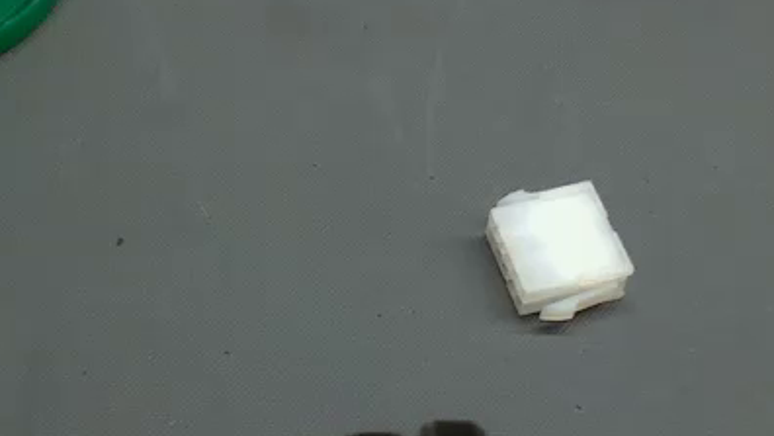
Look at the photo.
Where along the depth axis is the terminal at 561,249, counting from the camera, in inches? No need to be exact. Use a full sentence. The distance from the camera to the terminal at 561,249 is 10 in.
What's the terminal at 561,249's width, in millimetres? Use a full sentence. To fit around the terminal at 561,249, the fingers should spread 26 mm.
